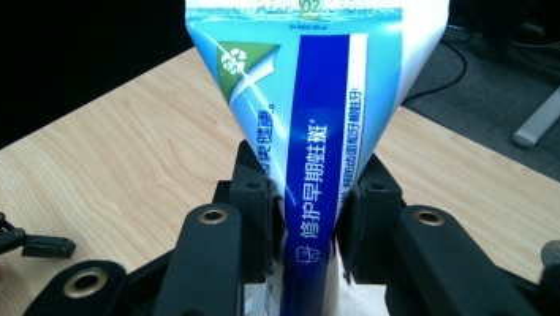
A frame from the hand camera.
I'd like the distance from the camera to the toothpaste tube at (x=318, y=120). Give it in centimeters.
8 centimeters
